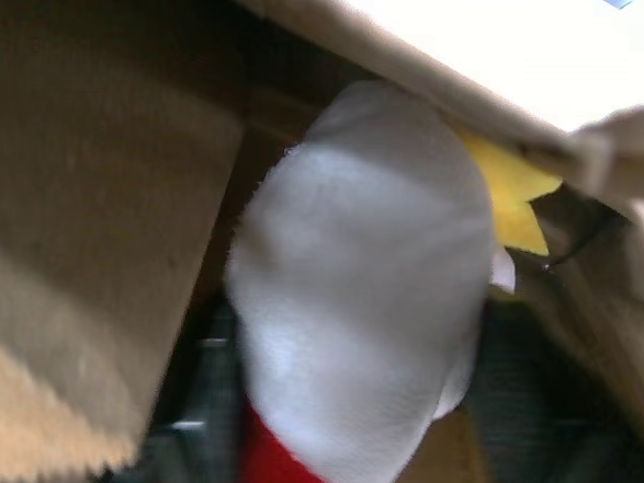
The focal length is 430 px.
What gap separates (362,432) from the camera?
0.07 meters

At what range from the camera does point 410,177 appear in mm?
77

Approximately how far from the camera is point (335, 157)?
0.07 meters

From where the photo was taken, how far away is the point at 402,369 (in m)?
0.07

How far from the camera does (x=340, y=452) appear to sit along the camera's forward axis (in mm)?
72

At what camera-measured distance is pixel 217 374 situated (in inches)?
2.45

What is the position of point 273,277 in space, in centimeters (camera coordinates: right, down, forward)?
(-0.8, 0.6, 6.9)

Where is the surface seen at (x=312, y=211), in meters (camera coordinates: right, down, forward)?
(-0.002, -0.005, 0.069)

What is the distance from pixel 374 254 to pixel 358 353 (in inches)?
0.63

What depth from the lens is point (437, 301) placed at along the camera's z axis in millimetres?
74

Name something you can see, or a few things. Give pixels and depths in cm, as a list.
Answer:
- white-and-red plush toy [362,300]: 6.9 cm

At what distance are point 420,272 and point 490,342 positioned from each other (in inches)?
0.72

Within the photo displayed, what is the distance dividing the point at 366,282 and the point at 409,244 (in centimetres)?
1.0

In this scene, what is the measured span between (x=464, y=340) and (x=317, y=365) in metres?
0.03

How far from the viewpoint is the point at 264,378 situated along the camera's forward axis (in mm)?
65
